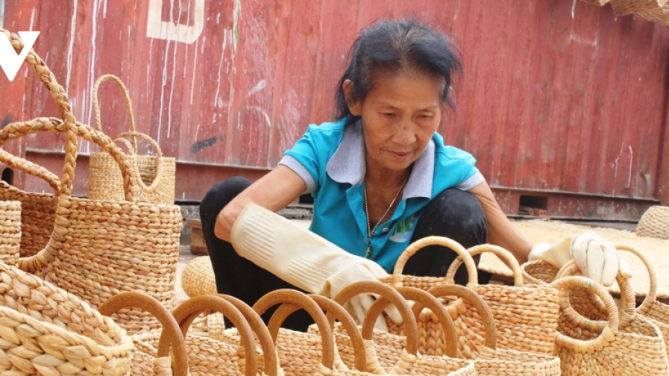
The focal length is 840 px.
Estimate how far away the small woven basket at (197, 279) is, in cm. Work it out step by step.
Edge pixels: (199, 256), (199, 295)
True size ≈ 16.9 cm
Apparent size = 295 − 256 = 39 px
Distance from the camera = focal length × true size ÷ apparent size = 840 × 16.9 ÷ 39 = 364.0 cm
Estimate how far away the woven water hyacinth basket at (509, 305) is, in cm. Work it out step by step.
Edge pixels: (388, 279), (559, 308)
True size ≈ 36.1 cm
Apparent size = √((559 − 388)² + (308 − 279)²) = 173 px
Distance from the camera = focal length × true size ÷ apparent size = 840 × 36.1 ÷ 173 = 175.3 cm
